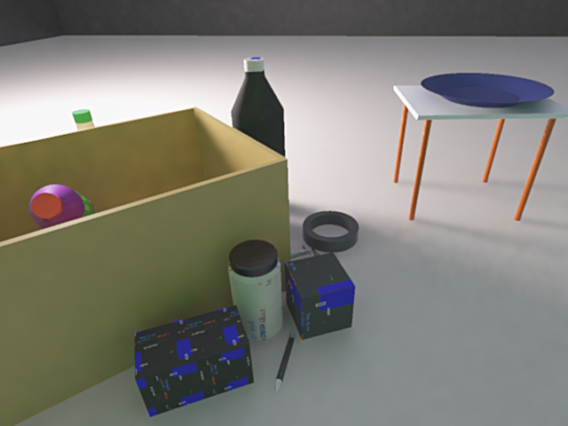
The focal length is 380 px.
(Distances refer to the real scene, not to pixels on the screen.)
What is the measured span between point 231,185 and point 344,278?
0.626 ft

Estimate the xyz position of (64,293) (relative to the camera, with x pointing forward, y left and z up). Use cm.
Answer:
(38.8, 22.6, -8.3)

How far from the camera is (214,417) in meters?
0.422

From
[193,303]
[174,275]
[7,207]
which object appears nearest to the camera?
[174,275]

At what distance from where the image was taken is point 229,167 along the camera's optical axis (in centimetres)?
63.0

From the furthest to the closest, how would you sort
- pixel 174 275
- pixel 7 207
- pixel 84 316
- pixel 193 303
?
1. pixel 7 207
2. pixel 193 303
3. pixel 174 275
4. pixel 84 316

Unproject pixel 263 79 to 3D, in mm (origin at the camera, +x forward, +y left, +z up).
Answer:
(580, 32, 206)

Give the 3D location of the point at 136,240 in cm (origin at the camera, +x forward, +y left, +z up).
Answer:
(40.8, 16.0, -2.9)

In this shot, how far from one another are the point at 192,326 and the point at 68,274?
0.144 meters

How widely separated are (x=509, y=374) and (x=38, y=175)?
71.7 cm

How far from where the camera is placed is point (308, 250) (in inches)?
26.00

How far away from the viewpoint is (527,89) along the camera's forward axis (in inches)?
27.16

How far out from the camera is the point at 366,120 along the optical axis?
49.86 inches

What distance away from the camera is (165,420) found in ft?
1.382

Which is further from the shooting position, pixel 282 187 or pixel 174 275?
pixel 282 187

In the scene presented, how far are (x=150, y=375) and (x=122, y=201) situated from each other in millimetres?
381

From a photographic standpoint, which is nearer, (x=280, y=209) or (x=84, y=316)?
(x=84, y=316)

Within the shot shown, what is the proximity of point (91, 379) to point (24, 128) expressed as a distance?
1.194 m

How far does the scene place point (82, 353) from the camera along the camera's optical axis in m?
0.431

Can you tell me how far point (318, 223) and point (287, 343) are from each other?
288 mm

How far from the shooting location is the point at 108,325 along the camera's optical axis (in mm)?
434

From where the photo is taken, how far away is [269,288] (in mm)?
461
